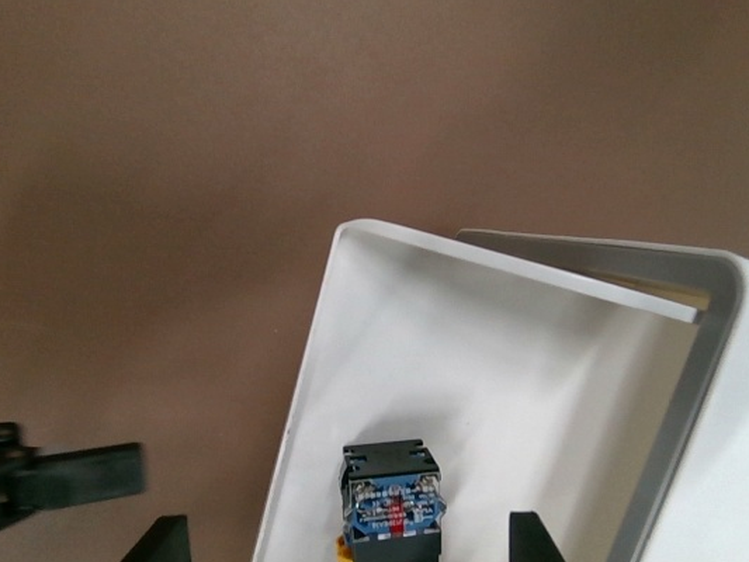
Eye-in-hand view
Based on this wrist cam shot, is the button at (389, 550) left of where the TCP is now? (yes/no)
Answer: no
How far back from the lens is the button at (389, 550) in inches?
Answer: 8.1 inches
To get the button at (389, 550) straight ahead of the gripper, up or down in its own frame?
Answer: down
